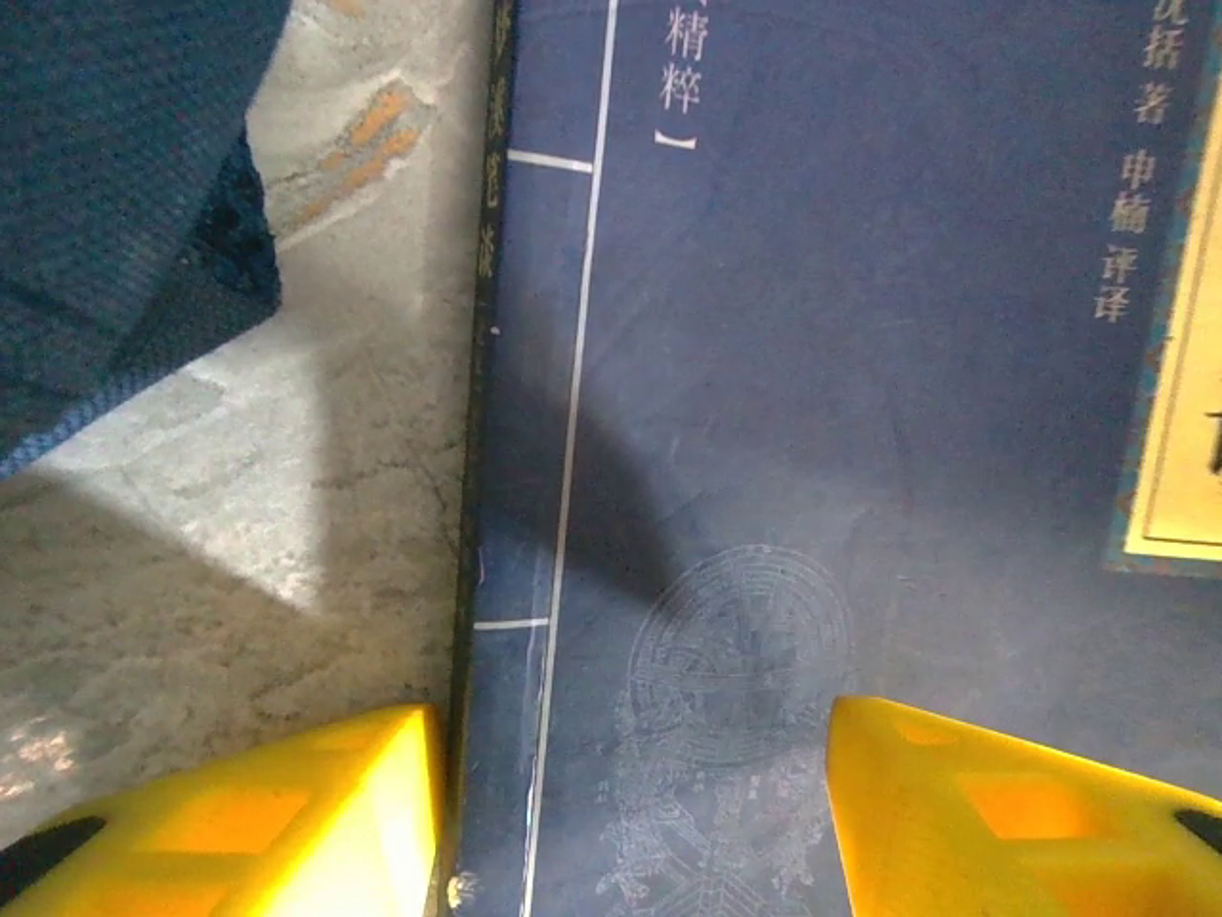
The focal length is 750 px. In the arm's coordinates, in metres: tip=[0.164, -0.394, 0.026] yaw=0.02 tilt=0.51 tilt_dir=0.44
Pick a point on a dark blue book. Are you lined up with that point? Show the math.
Dark blue book: pixel (825, 262)
Where the gripper would land: (628, 738)
Offset right in the picture: about 0.025 m
Offset up in the picture: about 0.058 m
Picture right, in the arm's axes = (cos(yaw), sin(yaw)) = (cos(0.02), sin(0.02)) = (1.000, 0.020)
Picture up, in the arm's axes = (-sin(yaw), cos(yaw)) = (-0.020, 1.000)
Move = offset right * picture right + offset up * picture up = 0.025 * (1.000, 0.020) + 0.058 * (-0.020, 1.000) = (0.024, 0.059) m
Target = tip + move = (0.164, -0.394) + (0.024, 0.059) = (0.188, -0.335) m
Distance to move = sqrt(0.024^2 + 0.059^2) = 0.064 m
Lined up (within 0.02 m)? 0.064 >= 0.02, so no
